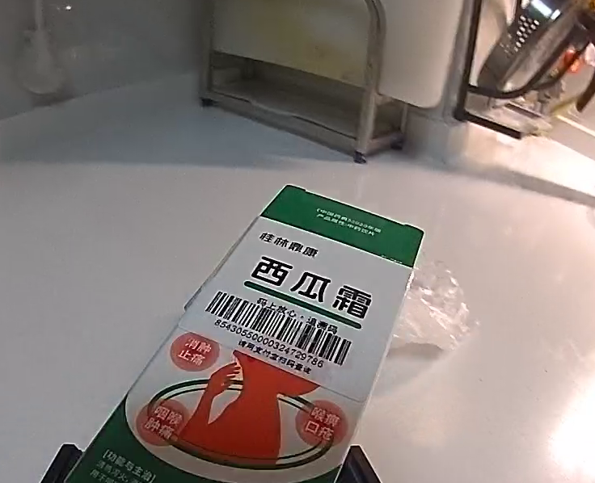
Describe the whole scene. A box with Chinese writing and a barcode is in the foreground, with a crumpled piece of clear plastic just behind it. Further back are a metal rack and, to the right, a dark rack holding a metal item with holes in it. Bright light reflects off the surface at the lower right.
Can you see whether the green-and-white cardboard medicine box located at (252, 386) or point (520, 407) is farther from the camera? Point (520, 407)
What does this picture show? It shows a close view of a printed box with a red figure on its front, with clear plastic wrapping and some racks behind it.
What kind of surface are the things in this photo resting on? They are resting on a smooth, glossy white countertop.
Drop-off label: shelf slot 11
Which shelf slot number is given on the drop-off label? The drop-off label gives shelf slot 11.
